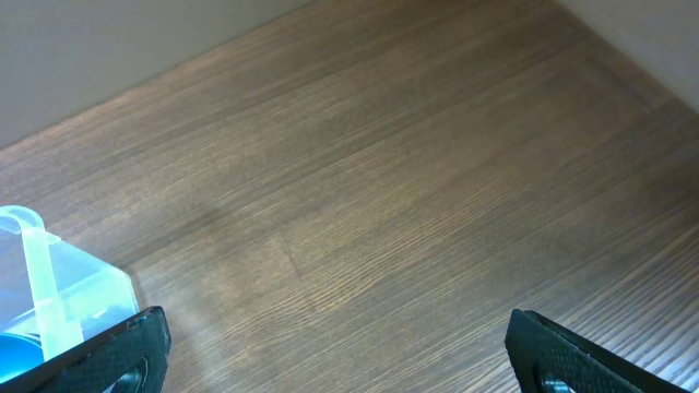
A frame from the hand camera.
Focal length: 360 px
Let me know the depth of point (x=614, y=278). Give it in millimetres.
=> ~343 mm
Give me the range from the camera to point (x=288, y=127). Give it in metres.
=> ~0.431 m
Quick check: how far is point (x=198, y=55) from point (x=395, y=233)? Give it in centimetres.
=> ~36.4 cm
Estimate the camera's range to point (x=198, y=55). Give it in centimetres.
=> ~48.5 cm
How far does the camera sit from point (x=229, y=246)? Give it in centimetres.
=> ~37.6 cm
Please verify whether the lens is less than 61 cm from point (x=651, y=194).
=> yes
